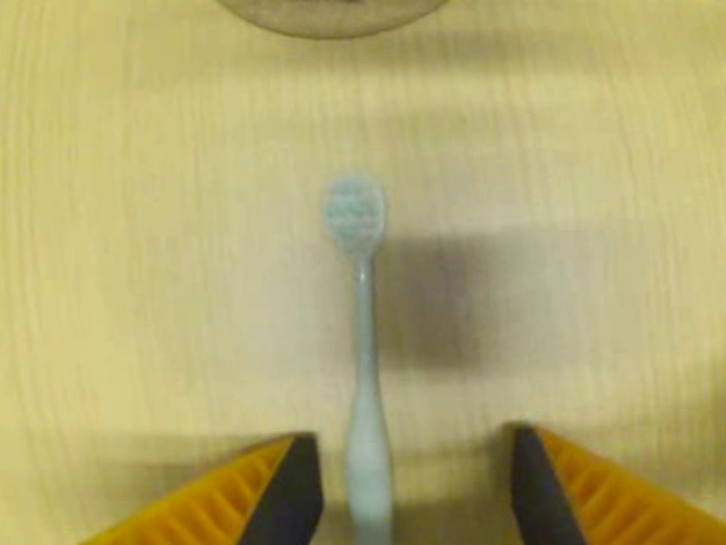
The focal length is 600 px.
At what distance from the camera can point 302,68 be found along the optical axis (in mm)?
165

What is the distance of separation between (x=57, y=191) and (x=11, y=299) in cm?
4.4

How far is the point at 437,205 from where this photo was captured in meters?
0.164

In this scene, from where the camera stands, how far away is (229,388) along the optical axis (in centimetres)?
16.6

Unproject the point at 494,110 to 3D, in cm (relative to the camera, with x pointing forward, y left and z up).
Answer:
(16.3, -3.9, 5.4)

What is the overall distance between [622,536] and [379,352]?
0.088m

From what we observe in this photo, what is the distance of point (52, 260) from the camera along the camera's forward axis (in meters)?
0.168

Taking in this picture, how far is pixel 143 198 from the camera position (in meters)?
0.167

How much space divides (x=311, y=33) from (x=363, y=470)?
14.7 centimetres

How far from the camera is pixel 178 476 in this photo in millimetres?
167

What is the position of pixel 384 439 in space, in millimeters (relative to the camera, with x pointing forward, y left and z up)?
(161, -6, -54)

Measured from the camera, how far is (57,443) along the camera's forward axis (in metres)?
0.169

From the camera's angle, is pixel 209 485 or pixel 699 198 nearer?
pixel 209 485

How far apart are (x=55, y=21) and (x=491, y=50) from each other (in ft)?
0.495

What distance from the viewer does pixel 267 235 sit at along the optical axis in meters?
0.166

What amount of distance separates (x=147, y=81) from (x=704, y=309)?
19.4 cm

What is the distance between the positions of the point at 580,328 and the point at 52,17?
0.212 m

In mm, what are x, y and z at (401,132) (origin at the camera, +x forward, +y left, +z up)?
(164, -11, 46)

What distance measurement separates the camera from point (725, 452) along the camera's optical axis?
0.531 ft

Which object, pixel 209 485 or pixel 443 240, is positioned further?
pixel 443 240
